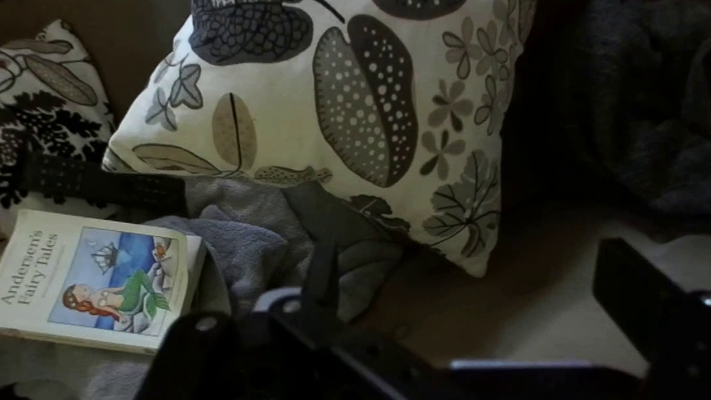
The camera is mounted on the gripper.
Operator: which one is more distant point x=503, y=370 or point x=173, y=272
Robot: Point x=173, y=272.
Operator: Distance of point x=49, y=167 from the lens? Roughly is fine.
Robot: 57 centimeters.
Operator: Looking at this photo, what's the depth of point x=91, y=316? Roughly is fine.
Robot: 51 centimeters.
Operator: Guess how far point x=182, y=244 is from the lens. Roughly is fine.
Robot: 52 centimeters.
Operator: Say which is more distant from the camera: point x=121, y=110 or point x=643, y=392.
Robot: Point x=121, y=110.
